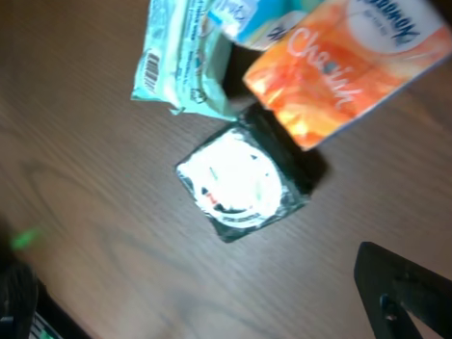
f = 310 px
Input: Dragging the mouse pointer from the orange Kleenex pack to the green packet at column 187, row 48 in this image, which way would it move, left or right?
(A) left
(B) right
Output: (A) left
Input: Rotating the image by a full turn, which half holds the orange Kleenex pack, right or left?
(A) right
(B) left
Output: (A) right
